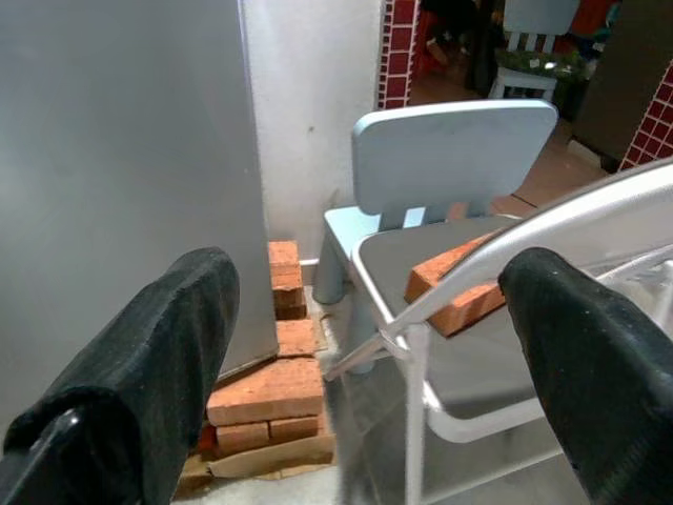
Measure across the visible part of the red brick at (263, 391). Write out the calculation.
Physical span: about 9.3 cm
Opposite edges: (261, 368), (267, 420)
Apparent span = sqrt((267 - 261)^2 + (420 - 368)^2) = 52 px
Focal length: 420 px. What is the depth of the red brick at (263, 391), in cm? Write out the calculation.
Distance from the camera = focal length * physical span / apparent span = 420 * 9.3 / 52 = 75.1 cm
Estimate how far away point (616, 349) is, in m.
0.06
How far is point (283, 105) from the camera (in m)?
0.94
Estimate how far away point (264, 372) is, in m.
0.79
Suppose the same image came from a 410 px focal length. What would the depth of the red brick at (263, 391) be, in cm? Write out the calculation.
Distance from the camera = focal length * physical span / apparent span = 410 * 9.3 / 52 = 73.3 cm
